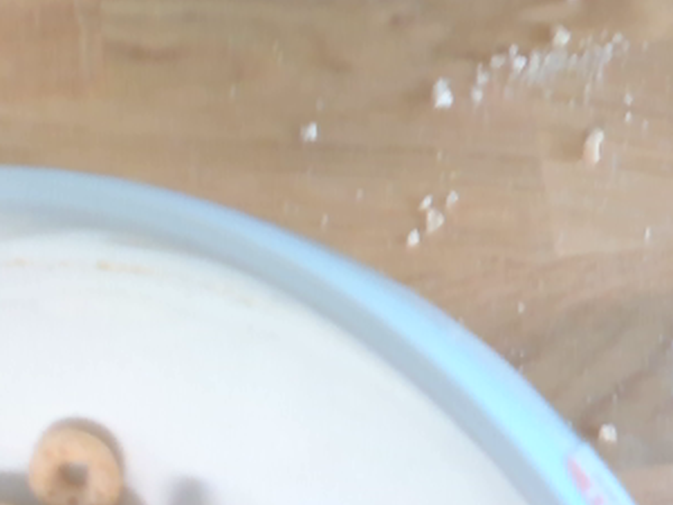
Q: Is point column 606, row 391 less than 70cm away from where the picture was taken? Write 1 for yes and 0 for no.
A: 1
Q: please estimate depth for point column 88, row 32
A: About 31.2cm
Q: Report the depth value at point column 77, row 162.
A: About 30.5cm
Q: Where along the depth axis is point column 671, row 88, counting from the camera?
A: About 32.3cm
